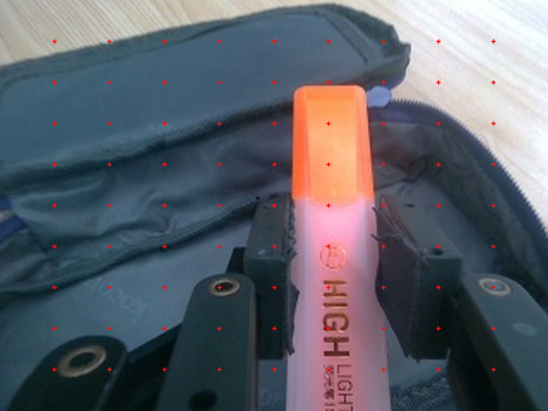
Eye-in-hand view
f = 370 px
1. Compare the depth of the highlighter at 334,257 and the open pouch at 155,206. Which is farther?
the open pouch
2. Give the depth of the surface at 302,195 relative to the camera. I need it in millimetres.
roughly 98 mm
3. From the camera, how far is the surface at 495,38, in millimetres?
roughly 238 mm
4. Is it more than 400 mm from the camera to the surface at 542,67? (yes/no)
no
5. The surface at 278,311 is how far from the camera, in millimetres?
roughly 76 mm
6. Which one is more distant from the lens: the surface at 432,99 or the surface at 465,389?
the surface at 432,99
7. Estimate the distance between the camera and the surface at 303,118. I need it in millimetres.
roughly 110 mm
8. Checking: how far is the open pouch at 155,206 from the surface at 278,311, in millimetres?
roughly 107 mm
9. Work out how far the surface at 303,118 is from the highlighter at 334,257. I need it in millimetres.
roughly 43 mm
